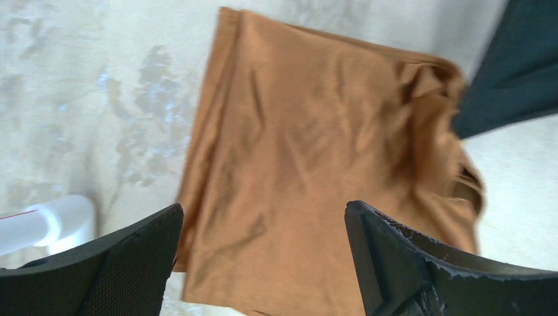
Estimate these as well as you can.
The distance between the camera and pixel (298, 247) comes out to 9.8 in.
A string stretched from pixel (383, 130) to pixel (492, 105) would measure 3.4 in.
Between pixel (368, 299) and pixel (137, 15), the more distant from the lens is pixel (137, 15).
